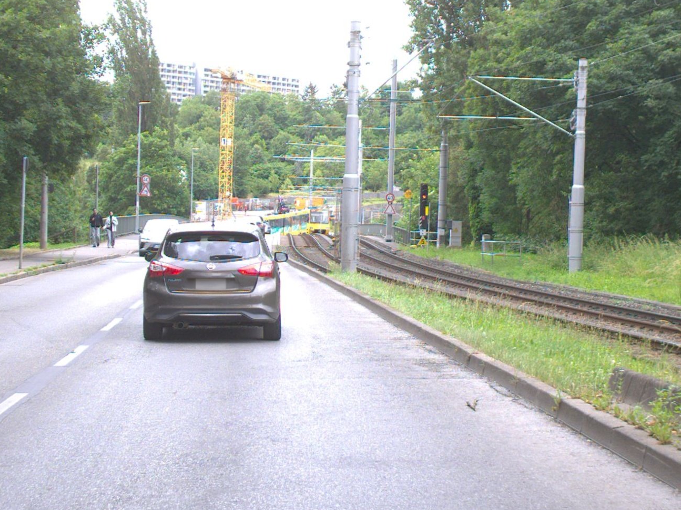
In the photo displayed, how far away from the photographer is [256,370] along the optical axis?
1929 cm

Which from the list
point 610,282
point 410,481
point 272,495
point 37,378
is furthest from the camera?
point 610,282

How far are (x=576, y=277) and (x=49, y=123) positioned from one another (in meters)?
19.7

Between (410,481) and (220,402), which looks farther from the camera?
(220,402)

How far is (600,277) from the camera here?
56.5 m

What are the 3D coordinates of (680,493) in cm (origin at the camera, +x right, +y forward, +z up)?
(200, 1064, -140)

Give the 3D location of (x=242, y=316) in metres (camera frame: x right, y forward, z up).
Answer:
(-1.19, 21.94, -0.75)

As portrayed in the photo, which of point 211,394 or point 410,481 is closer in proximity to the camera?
point 410,481

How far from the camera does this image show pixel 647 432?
12.3 m

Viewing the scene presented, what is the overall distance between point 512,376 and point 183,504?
7873 millimetres

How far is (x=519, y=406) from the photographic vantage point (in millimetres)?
15725

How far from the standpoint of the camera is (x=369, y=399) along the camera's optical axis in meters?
16.3

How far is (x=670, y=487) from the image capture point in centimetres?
1095

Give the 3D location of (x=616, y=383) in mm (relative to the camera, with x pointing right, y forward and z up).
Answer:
(2489, 16313, -1152)

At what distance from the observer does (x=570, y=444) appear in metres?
13.1

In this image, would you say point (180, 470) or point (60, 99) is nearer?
point (180, 470)

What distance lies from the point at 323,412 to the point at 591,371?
3.42 m

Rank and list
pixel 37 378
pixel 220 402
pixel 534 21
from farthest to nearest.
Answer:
pixel 534 21
pixel 37 378
pixel 220 402

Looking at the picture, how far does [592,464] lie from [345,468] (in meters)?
1.64

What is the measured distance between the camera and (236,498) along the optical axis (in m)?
10.4

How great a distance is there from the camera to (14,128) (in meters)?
56.4

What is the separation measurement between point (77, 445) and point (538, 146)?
65995 mm

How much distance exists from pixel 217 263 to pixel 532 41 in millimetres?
46161
